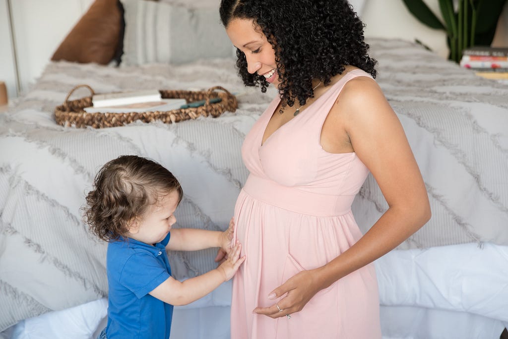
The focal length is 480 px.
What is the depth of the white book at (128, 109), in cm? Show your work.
Edges: (83, 109), (186, 103)
Actual size ≈ 32.8 cm
Apparent size = √((186 - 83)² + (109 - 103)²) = 103 px
Distance = focal length · actual size / apparent size = 480 · 32.8 / 103 = 152.9 cm
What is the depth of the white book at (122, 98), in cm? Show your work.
Edges: (92, 102), (161, 95)
Actual size ≈ 23.7 cm
Apparent size = √((161 - 92)² + (102 - 95)²) = 69 px
Distance = focal length · actual size / apparent size = 480 · 23.7 / 69 = 164.9 cm
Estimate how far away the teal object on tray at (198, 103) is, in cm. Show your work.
Edges: (180, 107), (221, 99)
Actual size ≈ 13.9 cm
Apparent size = √((221 - 180)² + (107 - 99)²) = 42 px
Distance = focal length · actual size / apparent size = 480 · 13.9 / 42 = 158.9 cm
